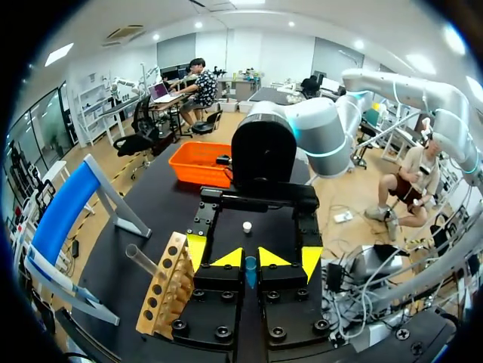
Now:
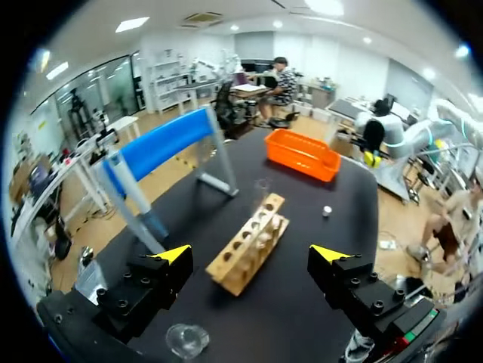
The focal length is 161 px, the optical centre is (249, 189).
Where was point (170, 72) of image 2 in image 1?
[96, 97]
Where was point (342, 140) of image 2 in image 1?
hidden
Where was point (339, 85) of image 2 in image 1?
[263, 74]
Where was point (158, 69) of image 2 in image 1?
[83, 97]
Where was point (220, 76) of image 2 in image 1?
[141, 91]
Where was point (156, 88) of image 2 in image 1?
[84, 119]
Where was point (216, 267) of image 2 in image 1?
[142, 326]
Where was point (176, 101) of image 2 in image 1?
[104, 129]
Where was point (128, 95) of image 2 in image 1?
[61, 132]
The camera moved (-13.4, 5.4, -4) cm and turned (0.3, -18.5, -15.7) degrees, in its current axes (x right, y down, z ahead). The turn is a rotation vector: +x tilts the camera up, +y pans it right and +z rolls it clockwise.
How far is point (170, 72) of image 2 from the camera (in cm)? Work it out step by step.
In image 1: (96, 97)
Lens distortion: too large to triangulate
Depth ≈ 322.6 cm
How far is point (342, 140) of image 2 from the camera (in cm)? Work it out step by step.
In image 1: hidden, so can't triangulate
Depth ≈ 200.4 cm
